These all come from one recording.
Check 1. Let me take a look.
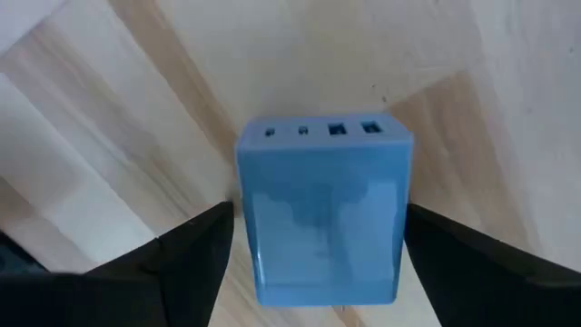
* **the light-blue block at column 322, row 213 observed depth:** 7.8 centimeters.
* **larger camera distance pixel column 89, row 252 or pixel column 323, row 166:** Pixel column 89, row 252.
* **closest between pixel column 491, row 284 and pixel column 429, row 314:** Pixel column 491, row 284.
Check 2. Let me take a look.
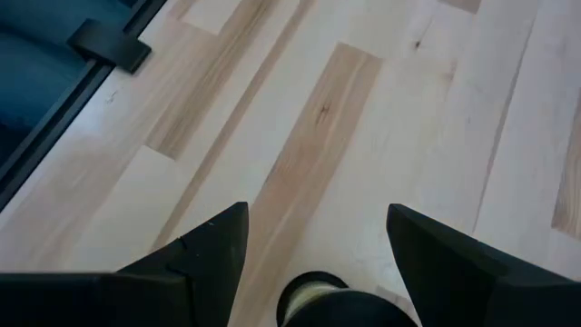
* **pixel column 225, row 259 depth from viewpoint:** 8.0 centimeters.
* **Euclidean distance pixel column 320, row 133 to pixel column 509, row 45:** 16.7 centimeters.
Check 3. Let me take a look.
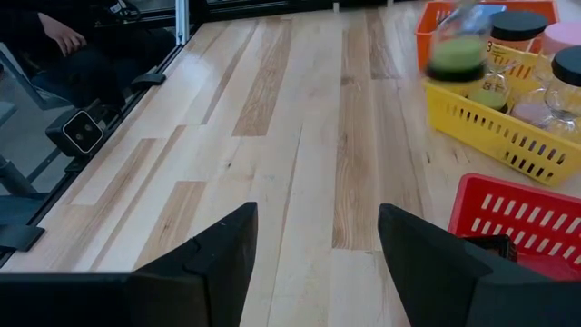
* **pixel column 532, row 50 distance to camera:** 28.0 centimeters.
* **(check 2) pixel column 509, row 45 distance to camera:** 22.7 centimeters.
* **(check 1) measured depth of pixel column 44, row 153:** 9.9 centimeters.
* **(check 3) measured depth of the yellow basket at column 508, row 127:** 25.0 centimeters.
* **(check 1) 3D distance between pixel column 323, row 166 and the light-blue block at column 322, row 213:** 1.3 centimeters.
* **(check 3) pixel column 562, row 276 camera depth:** 19.8 centimeters.
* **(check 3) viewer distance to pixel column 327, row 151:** 33.2 centimeters.
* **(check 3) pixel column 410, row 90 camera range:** 38.7 centimeters.
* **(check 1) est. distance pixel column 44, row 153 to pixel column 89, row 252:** 4.3 centimeters.
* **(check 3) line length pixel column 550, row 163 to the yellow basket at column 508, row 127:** 4.2 centimeters.
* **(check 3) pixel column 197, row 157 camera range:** 35.7 centimeters.
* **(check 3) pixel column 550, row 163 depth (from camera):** 24.0 centimeters.
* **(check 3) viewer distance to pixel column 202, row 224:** 28.7 centimeters.
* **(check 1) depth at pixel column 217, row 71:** 8.6 centimeters.
